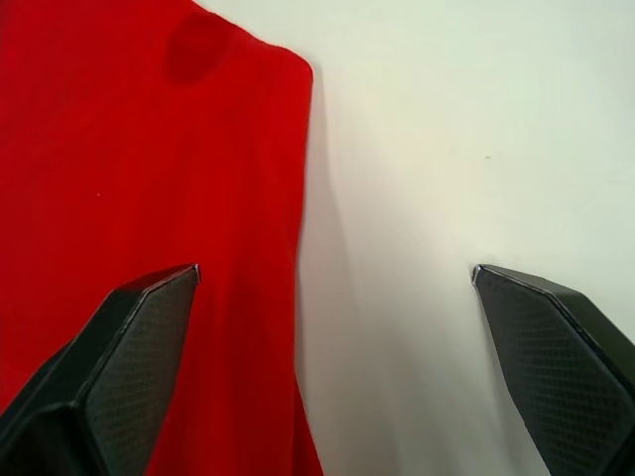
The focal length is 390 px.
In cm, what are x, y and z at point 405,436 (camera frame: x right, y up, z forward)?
(2.1, -5.0, 9.4)

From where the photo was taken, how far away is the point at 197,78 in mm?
153

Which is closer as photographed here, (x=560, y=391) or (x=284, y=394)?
(x=560, y=391)

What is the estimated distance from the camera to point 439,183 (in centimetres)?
11.5

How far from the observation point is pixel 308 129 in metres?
0.131

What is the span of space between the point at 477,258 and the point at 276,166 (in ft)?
0.215

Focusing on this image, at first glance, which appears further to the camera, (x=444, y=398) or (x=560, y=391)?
(x=444, y=398)

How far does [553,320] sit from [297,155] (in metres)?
0.085

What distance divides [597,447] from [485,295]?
42 millimetres

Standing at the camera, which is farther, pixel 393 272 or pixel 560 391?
pixel 393 272

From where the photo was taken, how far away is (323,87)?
13.8 centimetres

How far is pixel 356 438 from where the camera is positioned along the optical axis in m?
0.096

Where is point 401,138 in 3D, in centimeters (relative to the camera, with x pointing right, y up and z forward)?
(2.6, 3.0, 12.3)

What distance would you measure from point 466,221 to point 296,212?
49mm

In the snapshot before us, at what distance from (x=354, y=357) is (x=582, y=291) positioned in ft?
0.199

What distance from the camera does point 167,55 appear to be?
0.532 feet

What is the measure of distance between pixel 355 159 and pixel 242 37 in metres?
0.074

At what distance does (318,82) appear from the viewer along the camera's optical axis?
13.9 centimetres

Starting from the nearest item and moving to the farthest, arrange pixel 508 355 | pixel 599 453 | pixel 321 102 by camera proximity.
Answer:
pixel 599 453
pixel 508 355
pixel 321 102

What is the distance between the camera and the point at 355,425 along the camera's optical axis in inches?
3.81

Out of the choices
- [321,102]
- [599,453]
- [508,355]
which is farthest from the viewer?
[321,102]

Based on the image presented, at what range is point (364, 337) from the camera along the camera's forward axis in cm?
10.5

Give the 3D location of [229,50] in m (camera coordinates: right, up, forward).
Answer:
(-0.035, 0.072, 0.152)
